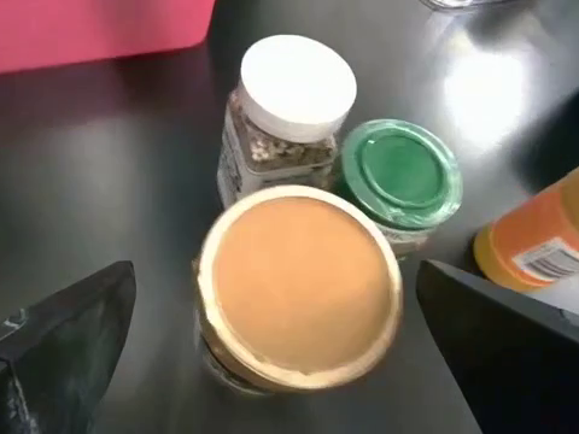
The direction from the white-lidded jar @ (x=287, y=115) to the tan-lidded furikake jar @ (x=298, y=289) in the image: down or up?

Down.

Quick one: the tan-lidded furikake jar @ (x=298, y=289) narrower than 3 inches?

Yes.

